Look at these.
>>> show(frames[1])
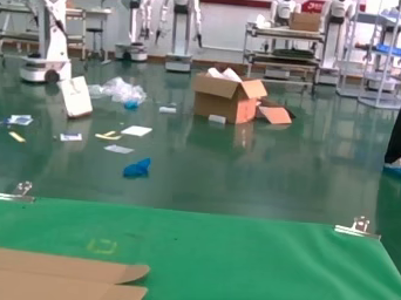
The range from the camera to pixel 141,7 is 6.38 meters.
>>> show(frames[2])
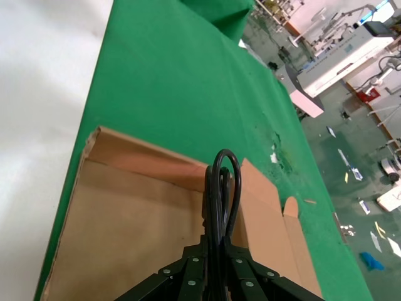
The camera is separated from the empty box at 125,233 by 0.24 meters.
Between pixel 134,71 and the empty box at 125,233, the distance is 0.25 meters.
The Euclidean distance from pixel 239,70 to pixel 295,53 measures 5.04 meters.
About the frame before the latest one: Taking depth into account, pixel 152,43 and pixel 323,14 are 2.38 meters apart.
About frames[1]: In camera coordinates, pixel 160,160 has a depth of 3.29 meters.
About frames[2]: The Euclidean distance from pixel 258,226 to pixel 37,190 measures 0.25 meters.
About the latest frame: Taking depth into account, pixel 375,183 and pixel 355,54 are 2.31 meters apart.
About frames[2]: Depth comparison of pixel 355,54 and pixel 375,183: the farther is pixel 375,183.
